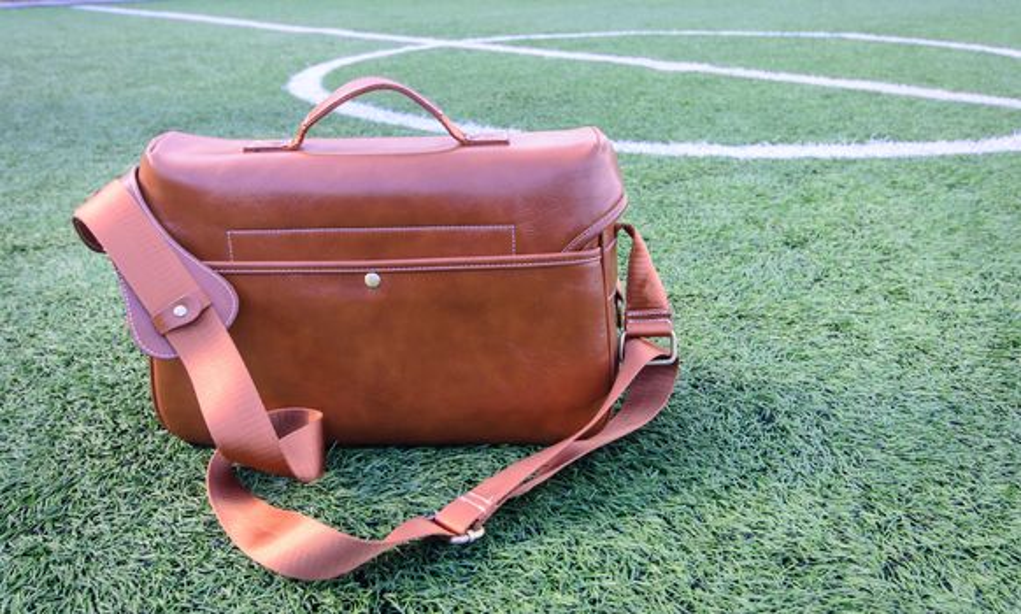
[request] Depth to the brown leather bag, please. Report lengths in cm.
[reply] 107.7
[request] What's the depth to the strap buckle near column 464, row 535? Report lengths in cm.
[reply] 99.4
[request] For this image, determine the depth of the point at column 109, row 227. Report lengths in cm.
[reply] 108.4
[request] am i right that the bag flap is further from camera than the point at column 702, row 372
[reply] No
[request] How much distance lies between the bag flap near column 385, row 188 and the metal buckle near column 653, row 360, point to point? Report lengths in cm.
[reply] 27.0
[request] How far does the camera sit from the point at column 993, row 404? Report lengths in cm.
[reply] 115.1
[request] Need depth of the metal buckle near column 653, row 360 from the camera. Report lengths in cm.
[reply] 115.2
